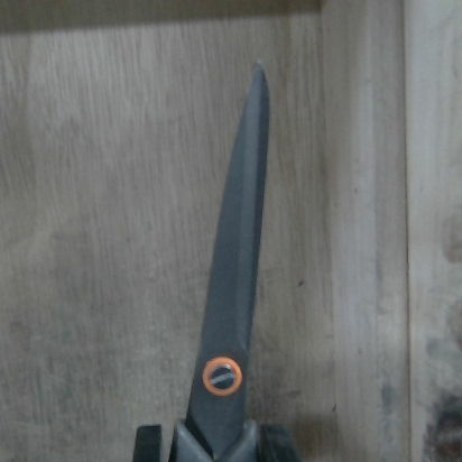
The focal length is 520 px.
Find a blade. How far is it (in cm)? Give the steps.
Position in the image: (216, 408)
Edge pixels: (212, 454), (243, 108)
Size in pixels = √((243 - 212)² + (454 - 108)²) = 347 px
Physical size ≈ 9.5 cm
Distance = focal length · physical size / size in pixels = 520 · 9.5 / 347 = 14.2 cm
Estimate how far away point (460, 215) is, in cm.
12.6
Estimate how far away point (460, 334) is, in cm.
13.1
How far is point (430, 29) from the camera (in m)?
0.132
